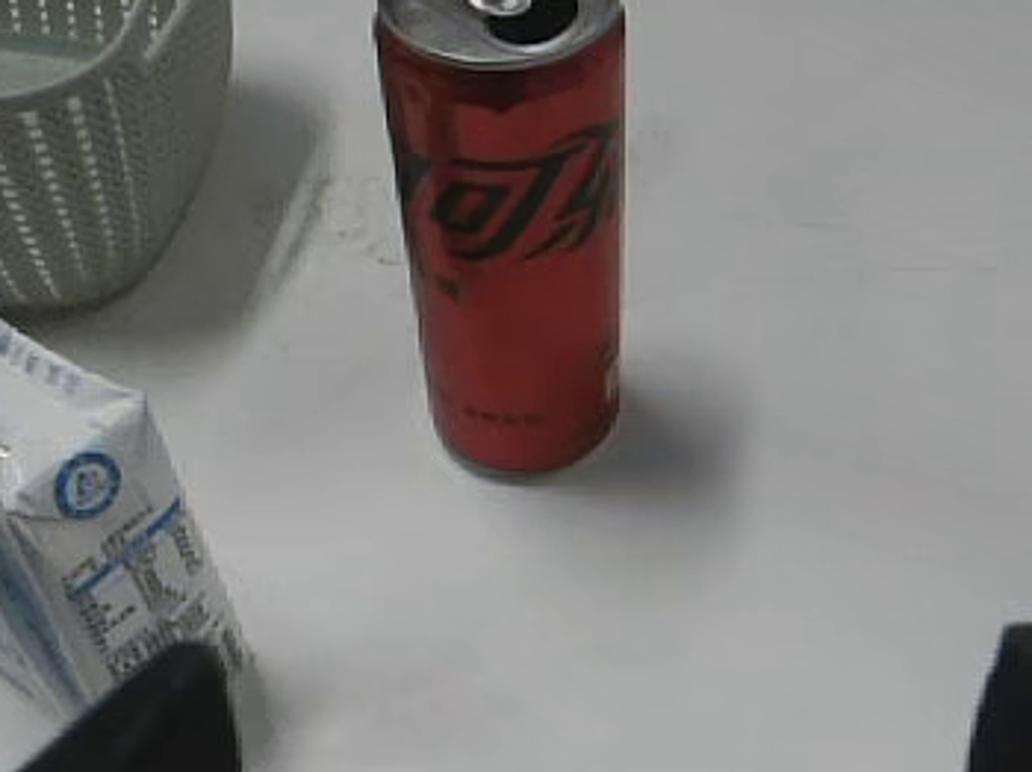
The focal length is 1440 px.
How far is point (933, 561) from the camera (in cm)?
38.5
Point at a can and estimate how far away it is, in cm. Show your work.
Pixel: (496, 13)
Endpoints: (399, 197), (620, 197)
Size in the image = 620 - 399 = 221 px
Physical size ≈ 5.1 cm
Depth = focal length · physical size / size in the image = 1440 · 5.1 / 221 = 33.2 cm
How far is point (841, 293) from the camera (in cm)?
45.0
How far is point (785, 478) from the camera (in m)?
0.403
